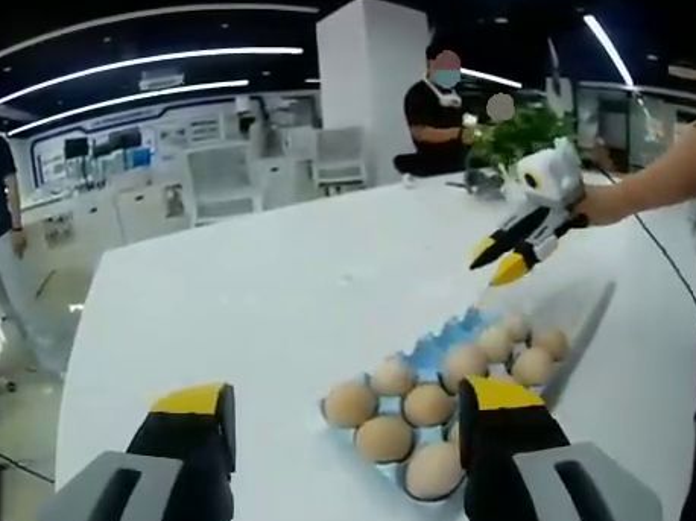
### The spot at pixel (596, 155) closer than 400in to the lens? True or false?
True.

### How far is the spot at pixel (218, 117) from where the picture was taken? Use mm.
5039mm.

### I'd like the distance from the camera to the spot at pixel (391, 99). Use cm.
330.2cm.

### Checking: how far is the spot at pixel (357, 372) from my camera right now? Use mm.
351mm.

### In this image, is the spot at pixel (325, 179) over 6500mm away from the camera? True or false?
False.

